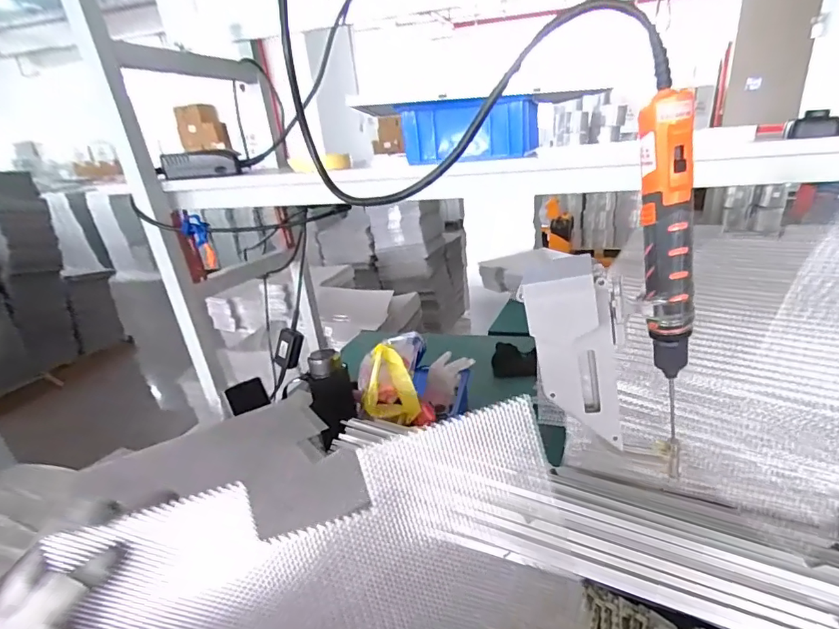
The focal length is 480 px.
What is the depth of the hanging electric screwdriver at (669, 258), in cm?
37.8
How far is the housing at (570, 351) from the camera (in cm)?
39.8
